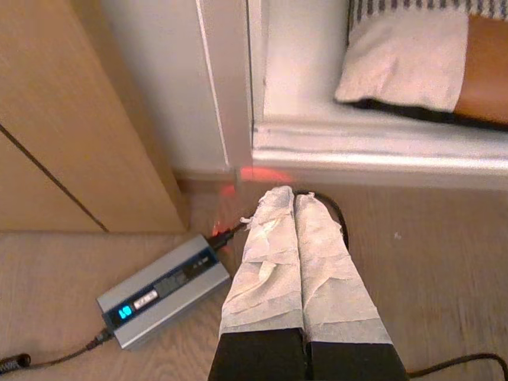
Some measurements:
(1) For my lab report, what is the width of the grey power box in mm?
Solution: 100
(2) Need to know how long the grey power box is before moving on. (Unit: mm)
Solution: 210
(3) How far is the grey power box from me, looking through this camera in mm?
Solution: 650
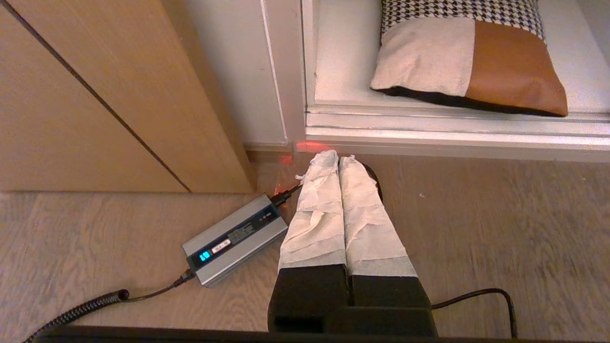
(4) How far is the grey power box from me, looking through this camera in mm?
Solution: 663
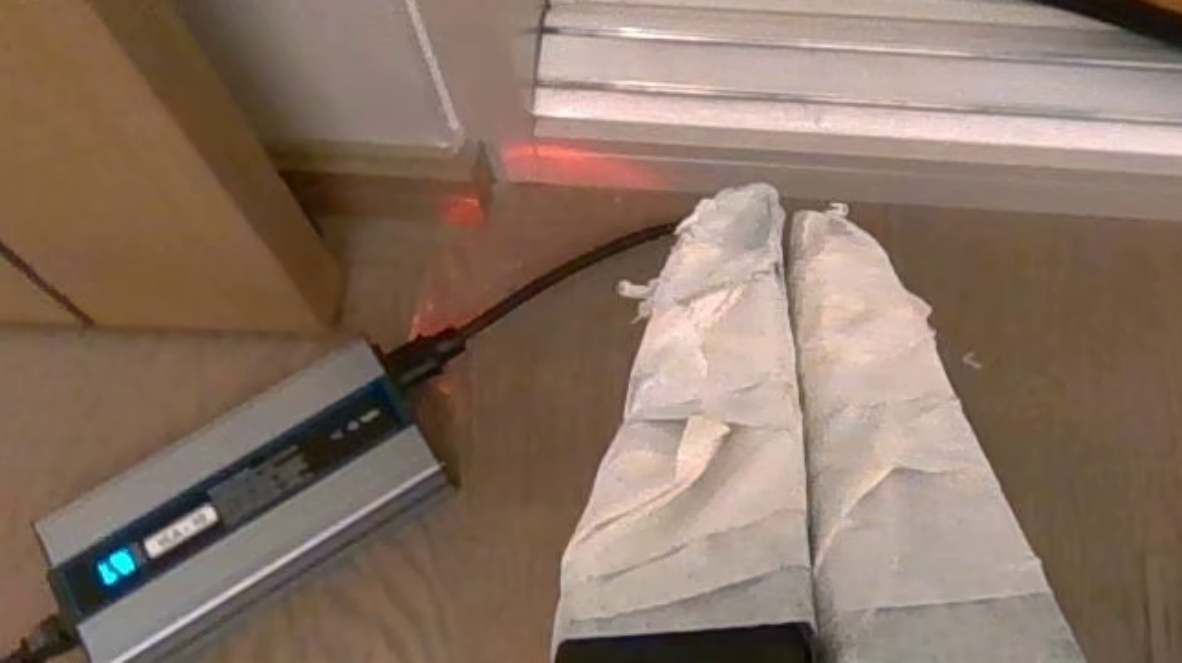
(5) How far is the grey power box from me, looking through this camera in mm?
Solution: 657
